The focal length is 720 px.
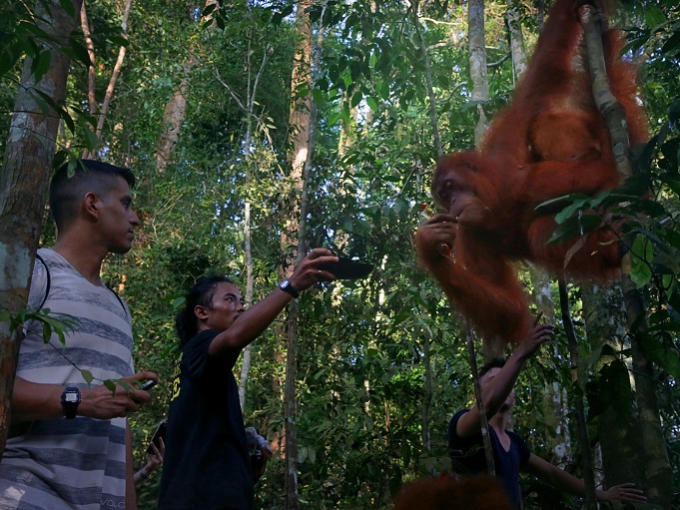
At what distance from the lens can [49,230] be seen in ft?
26.2

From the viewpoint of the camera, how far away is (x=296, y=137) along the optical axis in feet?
27.8

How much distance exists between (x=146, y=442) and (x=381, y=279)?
4098 millimetres

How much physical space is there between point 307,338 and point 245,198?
10.5ft

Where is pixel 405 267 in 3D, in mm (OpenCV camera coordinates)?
(349, 69, 3839)

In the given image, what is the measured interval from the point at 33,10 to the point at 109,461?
4.24 ft

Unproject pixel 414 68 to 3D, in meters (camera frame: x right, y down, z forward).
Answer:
(0.41, -1.02, 3.95)

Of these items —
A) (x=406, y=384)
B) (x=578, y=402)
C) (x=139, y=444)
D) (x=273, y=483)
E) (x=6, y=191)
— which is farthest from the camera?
(x=139, y=444)

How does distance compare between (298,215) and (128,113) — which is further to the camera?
(128,113)

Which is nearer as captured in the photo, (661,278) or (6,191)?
(6,191)

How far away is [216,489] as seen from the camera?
6.87ft

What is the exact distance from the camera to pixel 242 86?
921 centimetres

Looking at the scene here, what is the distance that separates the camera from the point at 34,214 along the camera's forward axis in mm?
1613

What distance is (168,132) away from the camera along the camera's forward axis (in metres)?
9.95

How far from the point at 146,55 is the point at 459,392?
5592 millimetres

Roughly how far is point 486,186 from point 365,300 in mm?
1499

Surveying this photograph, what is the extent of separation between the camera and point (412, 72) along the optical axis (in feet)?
13.2

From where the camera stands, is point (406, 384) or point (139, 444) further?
point (139, 444)

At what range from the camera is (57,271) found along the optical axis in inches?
73.9

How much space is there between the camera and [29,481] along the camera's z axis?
64.5 inches

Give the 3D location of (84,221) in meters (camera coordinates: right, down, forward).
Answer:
(-0.73, -0.10, 2.06)

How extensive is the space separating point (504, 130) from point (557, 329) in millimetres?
959

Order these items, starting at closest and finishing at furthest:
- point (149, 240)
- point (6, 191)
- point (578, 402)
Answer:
point (6, 191)
point (578, 402)
point (149, 240)
